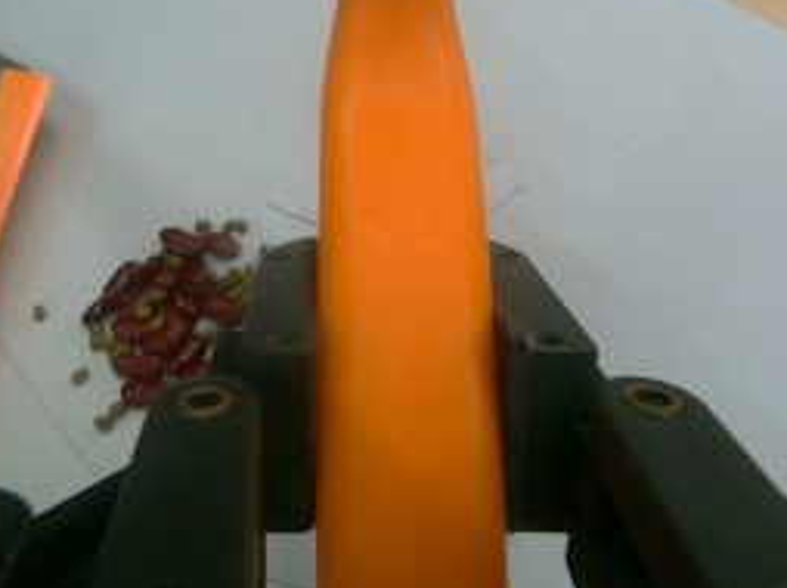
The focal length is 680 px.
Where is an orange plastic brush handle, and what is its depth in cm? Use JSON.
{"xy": [413, 521], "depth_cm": 7.6}
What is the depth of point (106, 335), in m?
0.209
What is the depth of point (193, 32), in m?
0.278
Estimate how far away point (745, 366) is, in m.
0.199
